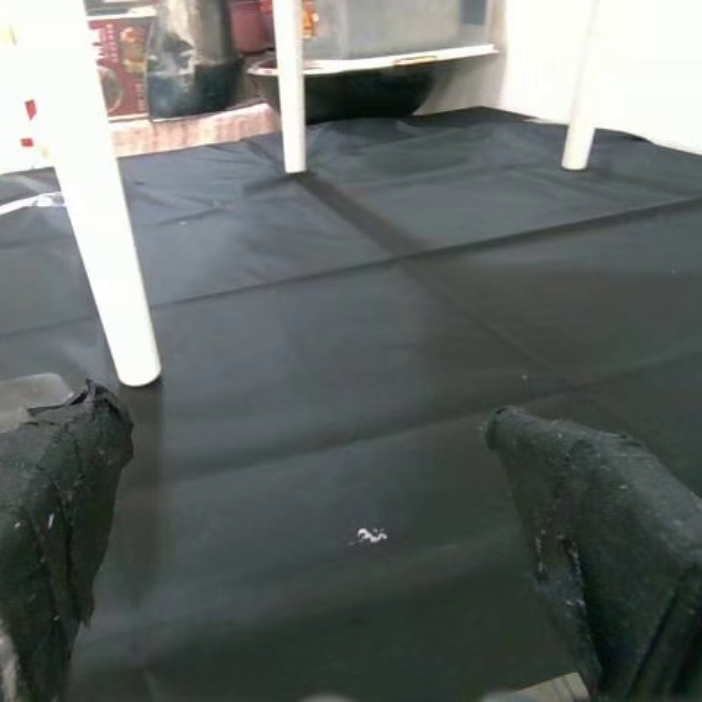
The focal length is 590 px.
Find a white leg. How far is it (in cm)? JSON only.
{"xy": [56, 37], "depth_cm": 23.0}
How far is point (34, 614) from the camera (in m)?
0.068
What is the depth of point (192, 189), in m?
0.707
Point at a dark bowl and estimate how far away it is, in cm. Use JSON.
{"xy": [394, 91], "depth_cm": 93.2}
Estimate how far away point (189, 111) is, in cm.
122.8
